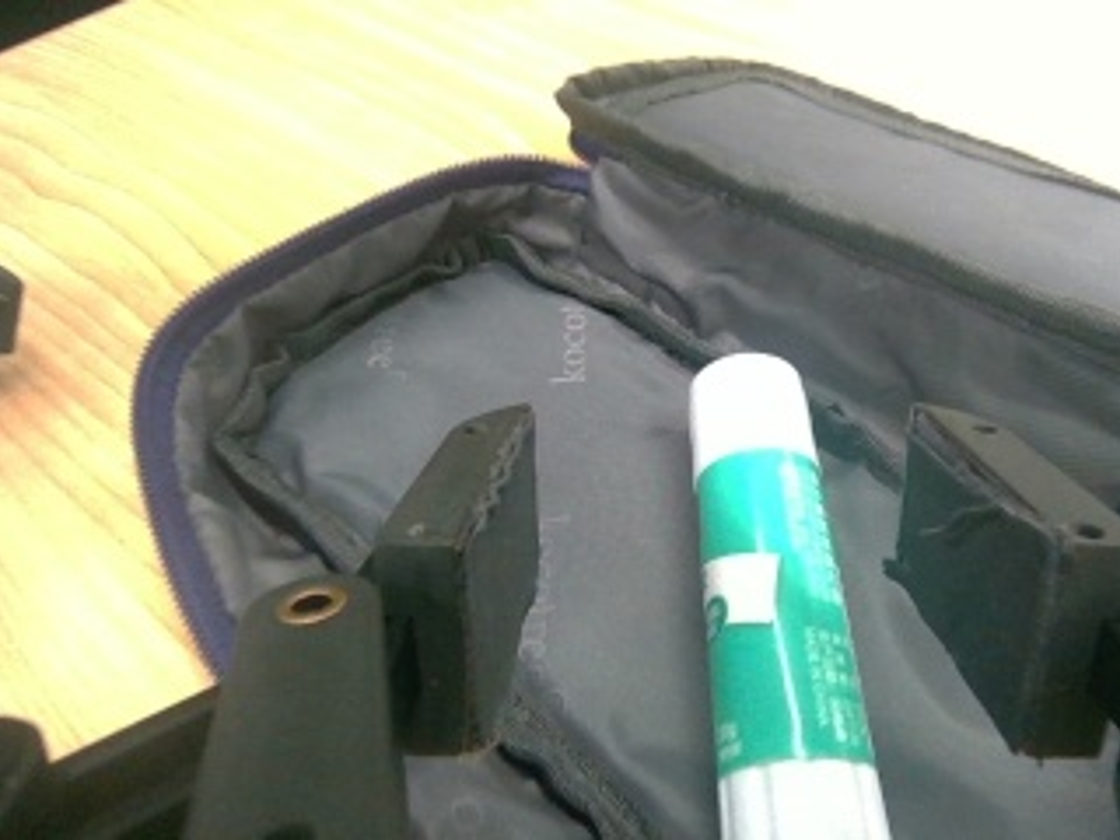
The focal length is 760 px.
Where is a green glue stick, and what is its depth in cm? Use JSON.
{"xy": [796, 754], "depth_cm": 11.2}
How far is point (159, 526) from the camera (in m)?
0.132
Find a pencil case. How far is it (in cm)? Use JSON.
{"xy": [778, 218], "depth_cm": 18.1}
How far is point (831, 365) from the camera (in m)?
0.181
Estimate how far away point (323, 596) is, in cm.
6.7
